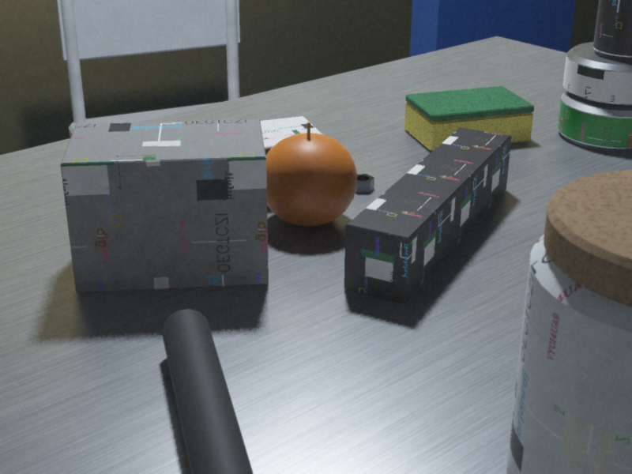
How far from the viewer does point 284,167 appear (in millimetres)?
611

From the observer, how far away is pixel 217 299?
551 mm

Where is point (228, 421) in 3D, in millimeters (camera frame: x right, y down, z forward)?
(-38, 79, 408)

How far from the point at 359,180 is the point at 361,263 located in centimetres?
15.6

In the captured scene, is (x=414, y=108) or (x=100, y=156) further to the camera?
(x=414, y=108)

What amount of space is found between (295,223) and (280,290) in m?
0.080

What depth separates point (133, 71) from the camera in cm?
283.6

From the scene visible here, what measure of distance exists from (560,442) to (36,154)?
56.8 cm

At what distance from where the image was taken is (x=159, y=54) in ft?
9.341

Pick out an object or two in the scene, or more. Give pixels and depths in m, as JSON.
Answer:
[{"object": "sponge", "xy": [468, 112], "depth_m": 0.766}, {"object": "nut", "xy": [365, 183], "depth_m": 0.692}]

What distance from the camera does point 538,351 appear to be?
305 mm

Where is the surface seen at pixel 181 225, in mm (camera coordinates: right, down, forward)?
(-78, -7, 545)

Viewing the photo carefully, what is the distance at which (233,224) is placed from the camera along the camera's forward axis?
1.799ft

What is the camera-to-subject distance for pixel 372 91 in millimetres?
924

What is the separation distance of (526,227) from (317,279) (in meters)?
0.160

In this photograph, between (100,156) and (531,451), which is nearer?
(531,451)

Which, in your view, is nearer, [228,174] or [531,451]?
[531,451]

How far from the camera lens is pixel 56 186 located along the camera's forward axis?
27.71 inches
